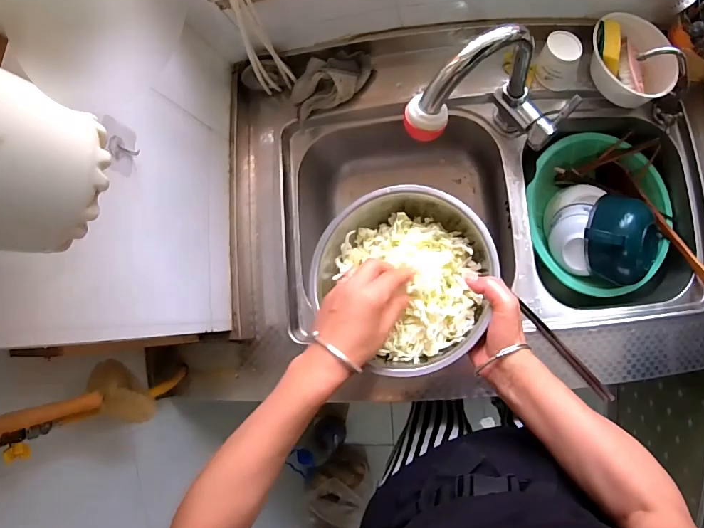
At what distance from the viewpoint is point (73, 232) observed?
0.196 m

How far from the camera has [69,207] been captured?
186 mm

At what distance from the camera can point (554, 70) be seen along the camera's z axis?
55.3cm

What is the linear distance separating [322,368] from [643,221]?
537mm

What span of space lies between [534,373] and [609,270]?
0.325m

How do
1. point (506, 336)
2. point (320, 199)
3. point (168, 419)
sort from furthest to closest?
point (320, 199) > point (168, 419) > point (506, 336)

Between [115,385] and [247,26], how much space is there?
49.8 cm

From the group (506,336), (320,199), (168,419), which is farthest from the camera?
(320,199)

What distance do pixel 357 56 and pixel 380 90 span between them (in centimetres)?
7.6

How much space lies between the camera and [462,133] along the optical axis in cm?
73.4

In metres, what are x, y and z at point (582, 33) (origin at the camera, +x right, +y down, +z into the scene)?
(0.358, -0.362, 0.543)

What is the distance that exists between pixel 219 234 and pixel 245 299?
110mm

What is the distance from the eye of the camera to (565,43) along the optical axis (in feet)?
1.697

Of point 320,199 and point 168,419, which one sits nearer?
point 168,419

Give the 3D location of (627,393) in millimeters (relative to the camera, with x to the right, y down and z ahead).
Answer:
(751, 344, 980)

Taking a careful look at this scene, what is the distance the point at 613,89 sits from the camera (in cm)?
53.9

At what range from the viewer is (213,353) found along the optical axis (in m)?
0.682

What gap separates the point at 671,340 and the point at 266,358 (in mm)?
637

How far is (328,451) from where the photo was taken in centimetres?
117.1

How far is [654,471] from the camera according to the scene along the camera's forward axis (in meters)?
0.296

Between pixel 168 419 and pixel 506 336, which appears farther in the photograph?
pixel 168 419

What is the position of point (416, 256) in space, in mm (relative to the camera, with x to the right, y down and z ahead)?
(69, -9, 468)

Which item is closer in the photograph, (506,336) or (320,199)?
(506,336)
